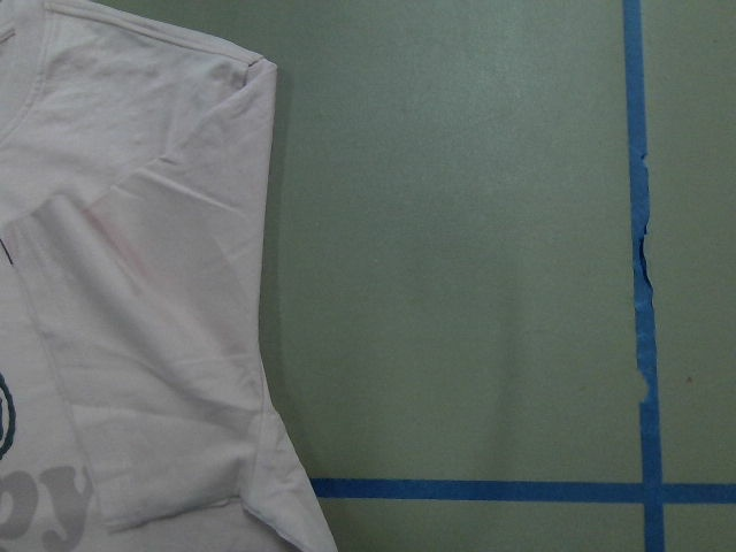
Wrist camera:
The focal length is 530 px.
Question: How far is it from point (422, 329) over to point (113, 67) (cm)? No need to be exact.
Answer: 23 centimeters

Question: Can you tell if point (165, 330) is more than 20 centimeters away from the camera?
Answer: yes

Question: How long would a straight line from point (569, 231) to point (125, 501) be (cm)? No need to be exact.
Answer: 27 centimeters

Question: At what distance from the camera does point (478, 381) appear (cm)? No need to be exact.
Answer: 28 centimeters

